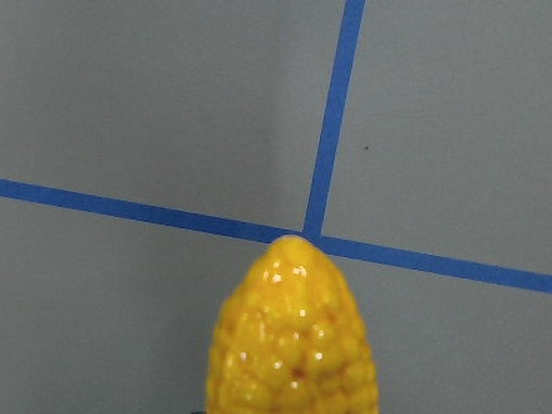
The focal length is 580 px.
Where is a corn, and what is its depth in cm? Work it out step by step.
Position in the image: (291, 364)
Edge pixels: (213, 334), (365, 334)
Size in pixels = 365 - 213 = 152 px
Actual size ≈ 4.2 cm
Depth = focal length · actual size / size in pixels = 580 · 4.2 / 152 = 16.0 cm
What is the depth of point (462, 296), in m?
0.326
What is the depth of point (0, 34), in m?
0.324
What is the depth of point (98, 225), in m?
0.331
